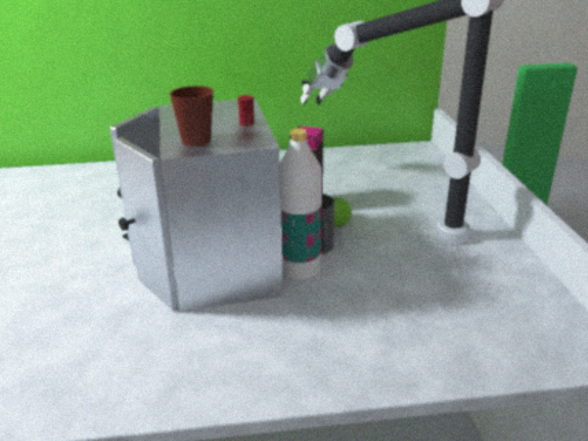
What is the distance between the bottle seen at [300, 209] and the cup seen at [193, 113], measured point to point?
=> 288 mm.
the depth at the bottle seen at [300, 209]?
=> 1115 mm.
What distance is the cup seen at [193, 113] from the camera at?
=> 961 mm.
